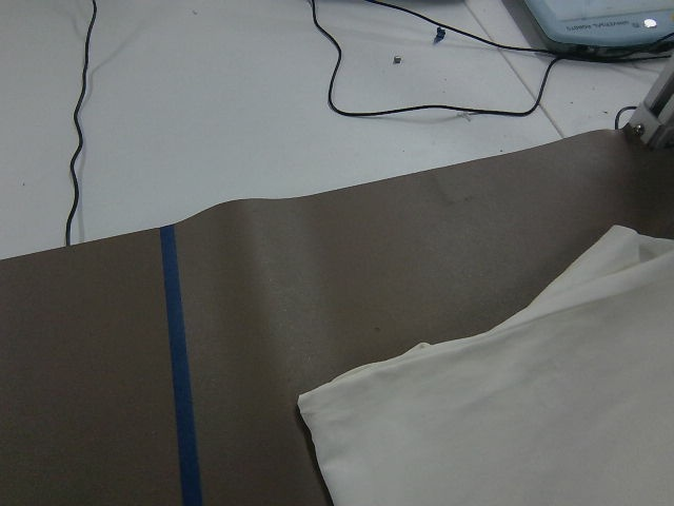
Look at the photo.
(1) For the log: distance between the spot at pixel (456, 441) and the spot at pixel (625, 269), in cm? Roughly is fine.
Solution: 16 centimeters
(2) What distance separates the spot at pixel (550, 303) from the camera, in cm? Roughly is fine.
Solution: 31 centimeters
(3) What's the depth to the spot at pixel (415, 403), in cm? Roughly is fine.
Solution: 28 centimeters
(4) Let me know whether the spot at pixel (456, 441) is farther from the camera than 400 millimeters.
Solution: Nope
